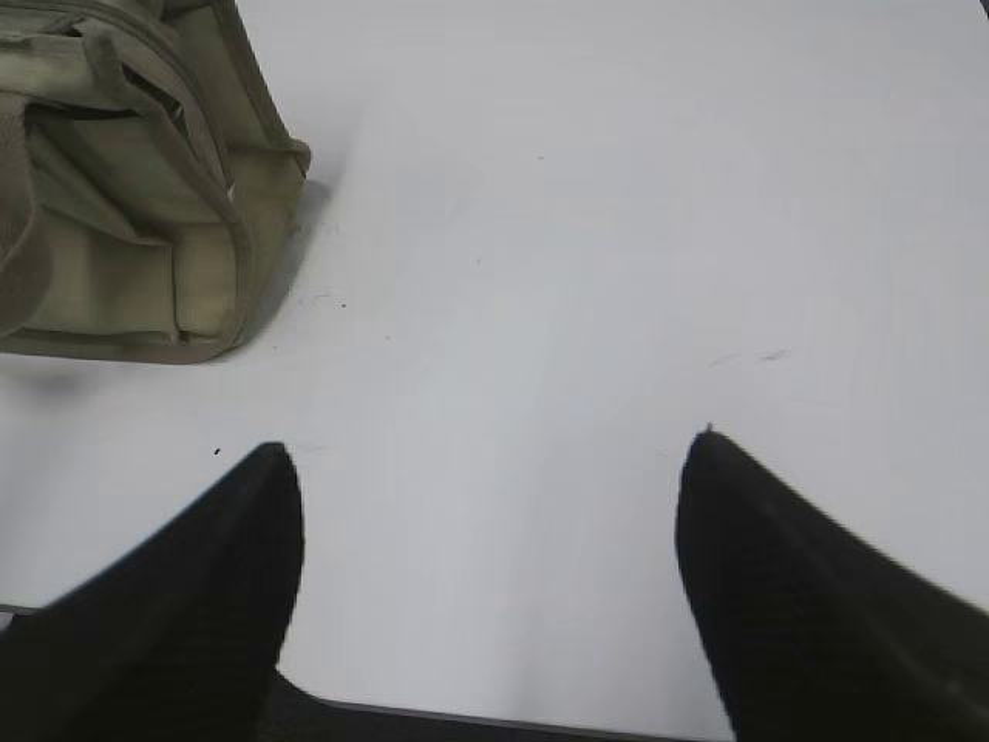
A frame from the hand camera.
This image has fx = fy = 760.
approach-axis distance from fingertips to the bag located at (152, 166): 25 centimetres
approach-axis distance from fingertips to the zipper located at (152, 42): 26 centimetres
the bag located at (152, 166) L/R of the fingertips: left
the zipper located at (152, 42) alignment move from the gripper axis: 14 centimetres to the left, 5 centimetres up
